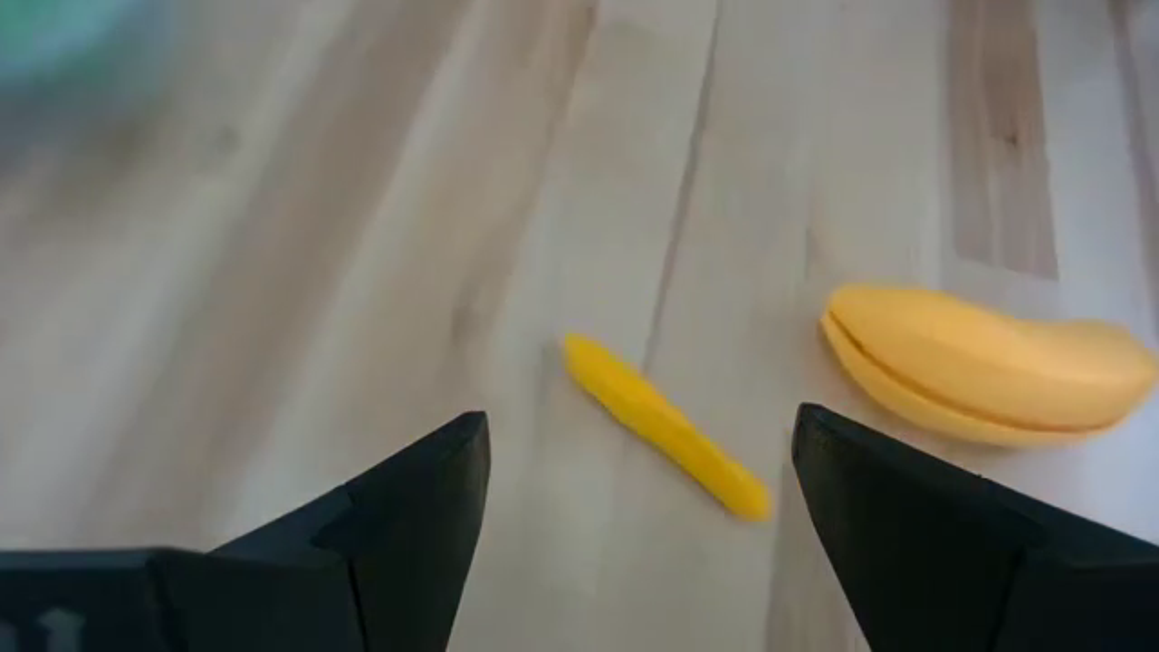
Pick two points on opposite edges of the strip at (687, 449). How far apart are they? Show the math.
Real size ≈ 7.1 cm
Edges: (564, 340), (767, 520)
Size in pixels = √((767 − 564)² + (520 − 340)²) = 271 px
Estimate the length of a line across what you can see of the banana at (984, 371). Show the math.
Real size ≈ 3.5 cm
Edges: (972, 440), (996, 312)
Size in pixels = √((996 − 972)² + (440 − 312)²) = 130 px
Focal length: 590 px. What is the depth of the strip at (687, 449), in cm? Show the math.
Distance = focal length × real size ÷ size in pixels = 590 × 7.1 ÷ 271 = 15.5 cm
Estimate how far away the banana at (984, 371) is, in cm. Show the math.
Distance = focal length × real size ÷ size in pixels = 590 × 3.5 ÷ 130 = 15.9 cm
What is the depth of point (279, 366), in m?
0.154
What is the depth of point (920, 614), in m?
0.073
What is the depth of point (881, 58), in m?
0.224
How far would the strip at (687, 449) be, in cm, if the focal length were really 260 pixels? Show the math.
Distance = focal length × real size ÷ size in pixels = 260 × 7.1 ÷ 271 = 6.8 cm
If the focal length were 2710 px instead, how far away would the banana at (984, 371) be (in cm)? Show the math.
Distance = focal length × real size ÷ size in pixels = 2710 × 3.5 ÷ 130 = 73.0 cm
